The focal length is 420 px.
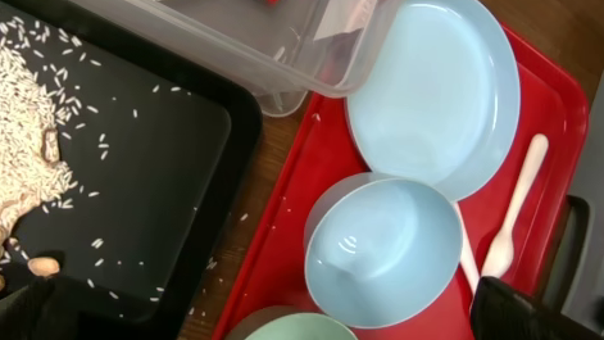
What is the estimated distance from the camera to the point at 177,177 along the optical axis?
290 mm

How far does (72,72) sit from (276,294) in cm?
21.7

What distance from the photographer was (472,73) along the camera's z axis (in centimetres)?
39.1

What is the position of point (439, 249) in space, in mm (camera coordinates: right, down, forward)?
(111, 65, 350)

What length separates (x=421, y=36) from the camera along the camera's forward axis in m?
0.365

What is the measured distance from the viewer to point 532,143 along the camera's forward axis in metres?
0.428

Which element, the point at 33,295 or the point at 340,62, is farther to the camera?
the point at 340,62

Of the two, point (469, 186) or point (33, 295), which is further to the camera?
point (469, 186)

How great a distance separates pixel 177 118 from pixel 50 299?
21.4 centimetres

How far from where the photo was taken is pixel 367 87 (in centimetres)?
34.5

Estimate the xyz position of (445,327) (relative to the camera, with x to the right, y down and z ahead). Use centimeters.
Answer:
(13.4, 14.8, 40.5)

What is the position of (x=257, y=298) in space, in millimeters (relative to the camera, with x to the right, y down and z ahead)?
(-35, 98, 322)

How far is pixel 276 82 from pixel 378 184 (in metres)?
0.127

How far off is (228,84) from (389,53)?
153 millimetres

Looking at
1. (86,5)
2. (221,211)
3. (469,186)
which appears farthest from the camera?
(469,186)

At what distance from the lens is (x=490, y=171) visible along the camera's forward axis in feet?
1.276

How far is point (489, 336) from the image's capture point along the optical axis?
0.092m

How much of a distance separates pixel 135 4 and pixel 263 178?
6.58 inches

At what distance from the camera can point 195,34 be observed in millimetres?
190

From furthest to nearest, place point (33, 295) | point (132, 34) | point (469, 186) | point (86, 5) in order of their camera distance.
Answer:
point (469, 186) > point (132, 34) > point (86, 5) > point (33, 295)

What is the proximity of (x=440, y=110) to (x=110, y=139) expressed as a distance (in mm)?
277

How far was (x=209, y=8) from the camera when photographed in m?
0.286

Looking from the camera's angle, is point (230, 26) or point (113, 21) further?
point (230, 26)
